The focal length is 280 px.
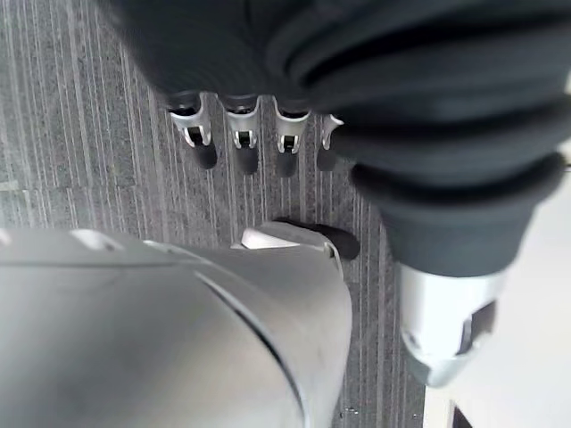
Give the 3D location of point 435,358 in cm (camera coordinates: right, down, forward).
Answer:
(3.6, 3.2, 6.9)

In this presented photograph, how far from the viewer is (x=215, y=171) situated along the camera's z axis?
0.553 meters

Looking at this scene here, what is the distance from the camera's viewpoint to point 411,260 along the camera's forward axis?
6.1cm

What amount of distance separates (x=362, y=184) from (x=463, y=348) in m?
0.044

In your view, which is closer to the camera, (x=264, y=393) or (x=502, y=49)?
(x=502, y=49)

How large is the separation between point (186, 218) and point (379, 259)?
1.388 ft

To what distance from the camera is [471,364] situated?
51.3 cm

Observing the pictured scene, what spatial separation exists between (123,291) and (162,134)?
1.853 ft

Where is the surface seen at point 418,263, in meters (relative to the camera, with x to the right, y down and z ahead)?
(0.027, 0.007, 0.060)

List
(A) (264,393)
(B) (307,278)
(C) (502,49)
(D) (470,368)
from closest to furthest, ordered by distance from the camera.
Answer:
(C) (502,49) → (A) (264,393) → (B) (307,278) → (D) (470,368)

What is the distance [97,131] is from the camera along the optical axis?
54.6 centimetres

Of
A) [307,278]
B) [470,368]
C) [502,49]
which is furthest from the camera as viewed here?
[470,368]

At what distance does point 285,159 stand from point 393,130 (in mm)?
153

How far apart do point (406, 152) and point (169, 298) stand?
0.059 metres

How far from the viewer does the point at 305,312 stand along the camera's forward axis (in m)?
0.110

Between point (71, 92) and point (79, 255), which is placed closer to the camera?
point (79, 255)

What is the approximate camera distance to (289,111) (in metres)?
0.130

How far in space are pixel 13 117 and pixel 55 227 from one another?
22.9 cm

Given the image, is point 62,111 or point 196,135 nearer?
point 196,135

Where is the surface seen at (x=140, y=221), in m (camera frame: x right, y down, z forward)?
(-0.311, -0.019, 0.577)

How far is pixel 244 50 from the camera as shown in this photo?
5.8cm

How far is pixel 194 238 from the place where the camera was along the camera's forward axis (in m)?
0.580

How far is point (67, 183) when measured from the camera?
22.30 inches
